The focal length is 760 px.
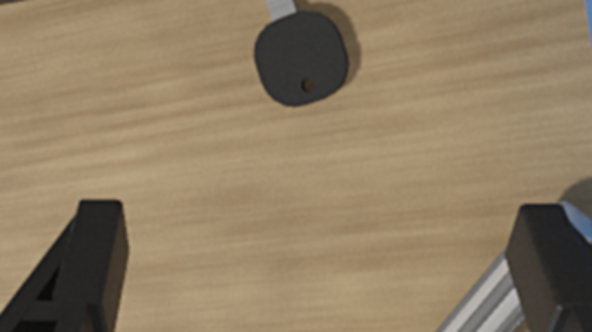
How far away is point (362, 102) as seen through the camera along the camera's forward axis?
0.21m

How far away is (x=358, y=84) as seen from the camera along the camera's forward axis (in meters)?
0.21

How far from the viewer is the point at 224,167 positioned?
0.738 feet

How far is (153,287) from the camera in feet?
0.78

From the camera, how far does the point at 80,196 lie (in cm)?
24.1

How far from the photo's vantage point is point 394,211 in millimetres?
213

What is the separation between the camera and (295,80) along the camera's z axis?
0.21 meters

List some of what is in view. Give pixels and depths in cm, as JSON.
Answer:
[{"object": "key", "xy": [291, 31], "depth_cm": 20.9}]

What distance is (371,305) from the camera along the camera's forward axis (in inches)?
8.63
